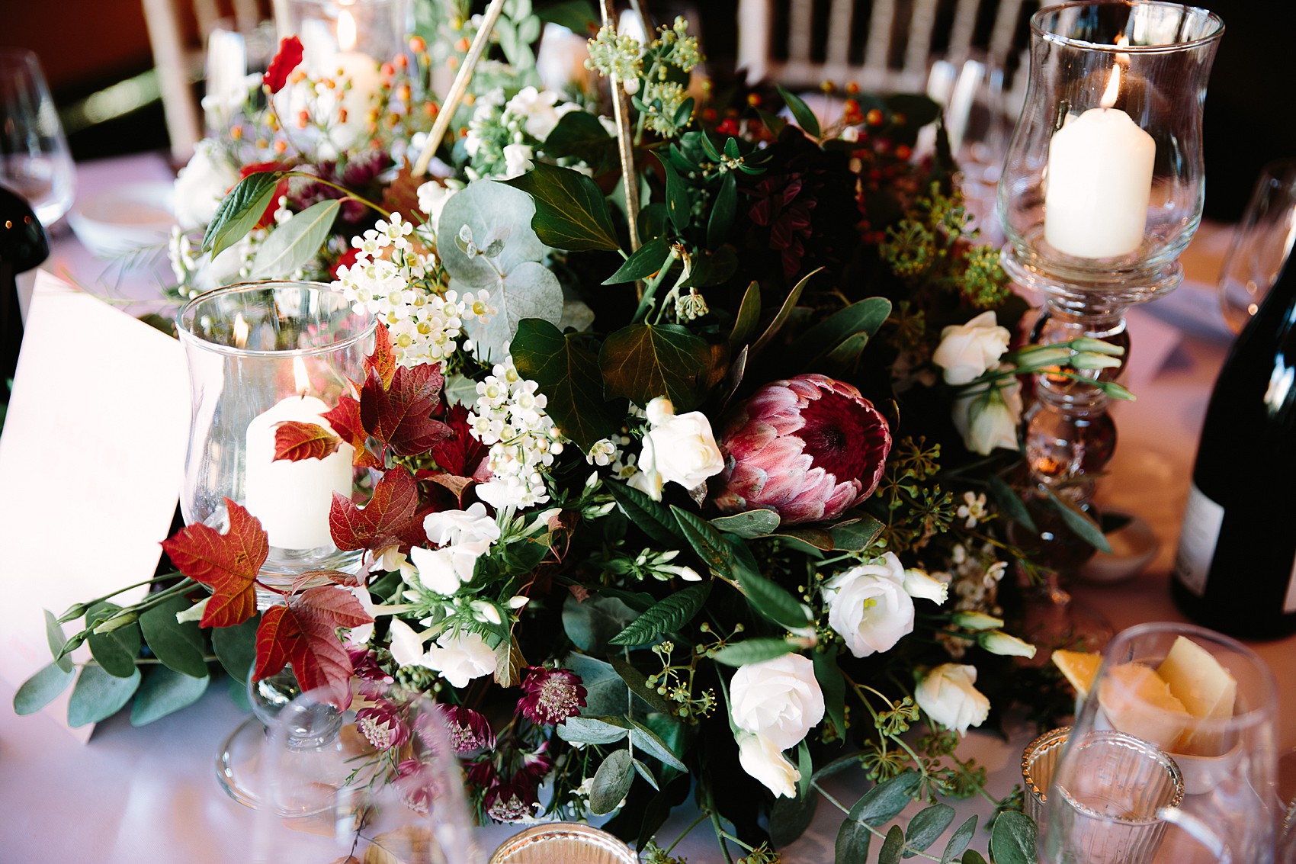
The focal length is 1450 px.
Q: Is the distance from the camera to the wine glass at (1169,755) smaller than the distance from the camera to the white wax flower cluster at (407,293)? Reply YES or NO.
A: YES
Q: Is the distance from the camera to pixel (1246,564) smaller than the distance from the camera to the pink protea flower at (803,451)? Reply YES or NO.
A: NO
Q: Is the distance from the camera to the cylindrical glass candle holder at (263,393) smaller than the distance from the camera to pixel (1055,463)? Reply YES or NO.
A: YES
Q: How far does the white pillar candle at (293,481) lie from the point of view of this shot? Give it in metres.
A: The white pillar candle at (293,481) sits about 0.732 metres away.
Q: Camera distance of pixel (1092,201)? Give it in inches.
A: Its depth is about 32.4 inches.
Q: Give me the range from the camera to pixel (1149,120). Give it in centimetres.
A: Its depth is about 81.7 centimetres.
